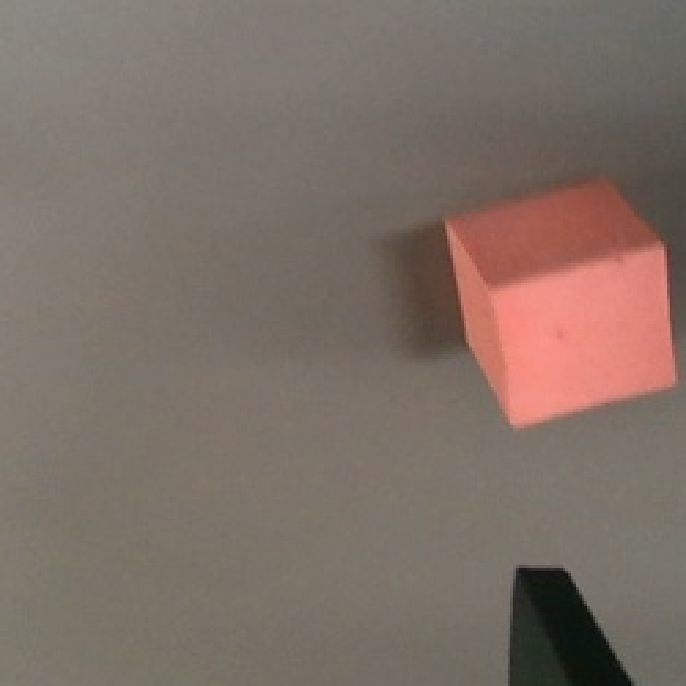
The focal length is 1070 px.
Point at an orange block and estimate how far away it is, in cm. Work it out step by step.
Pixel: (561, 273)
Opposite edges: (542, 196), (592, 404)
Apparent size = sqrt((592 - 542)^2 + (404 - 196)^2) = 214 px
Physical size: about 7.7 cm
Depth = focal length * physical size / apparent size = 1070 * 7.7 / 214 = 38.5 cm
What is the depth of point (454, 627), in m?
0.503
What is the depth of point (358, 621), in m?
0.496
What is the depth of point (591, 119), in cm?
39.2
